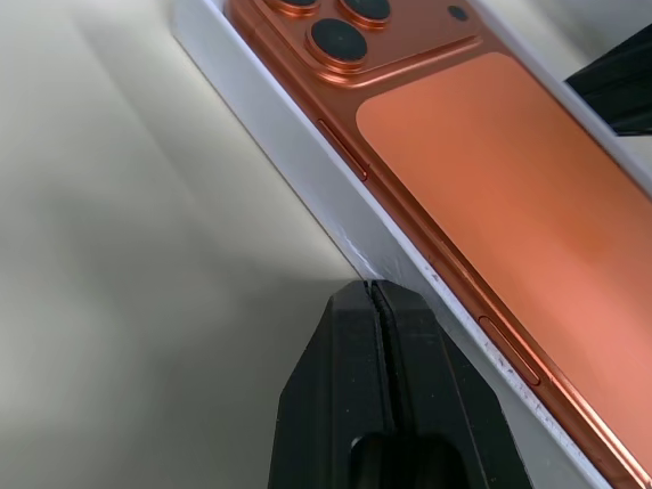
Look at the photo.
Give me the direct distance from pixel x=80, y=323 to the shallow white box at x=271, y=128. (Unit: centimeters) 6 cm
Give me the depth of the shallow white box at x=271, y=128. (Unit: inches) 4 in
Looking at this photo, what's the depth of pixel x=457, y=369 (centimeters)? 6 cm
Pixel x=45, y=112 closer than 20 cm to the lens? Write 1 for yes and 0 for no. 1
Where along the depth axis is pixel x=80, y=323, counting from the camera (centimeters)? 9 cm
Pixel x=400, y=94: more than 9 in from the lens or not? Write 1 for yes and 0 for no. 0
